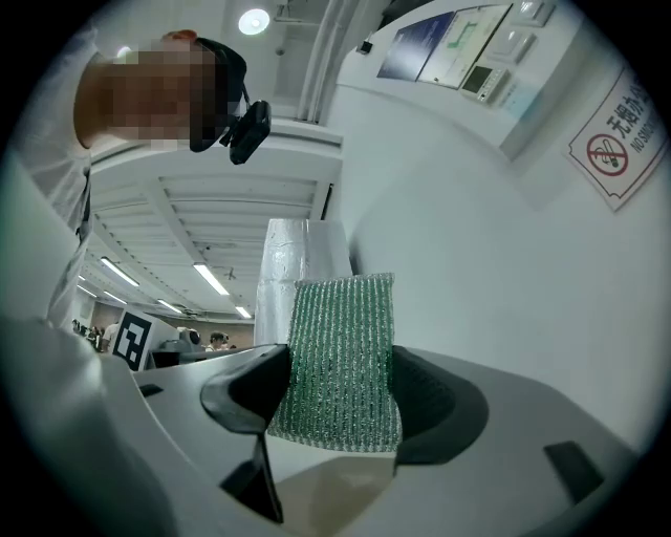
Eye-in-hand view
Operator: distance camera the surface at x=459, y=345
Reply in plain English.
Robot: The camera is separated from the surface at x=459, y=345 by 24.6 centimetres.
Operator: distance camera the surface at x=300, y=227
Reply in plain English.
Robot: The camera is separated from the surface at x=300, y=227 by 69.6 centimetres.
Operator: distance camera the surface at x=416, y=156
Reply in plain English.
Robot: The camera is separated from the surface at x=416, y=156 by 38.6 centimetres.
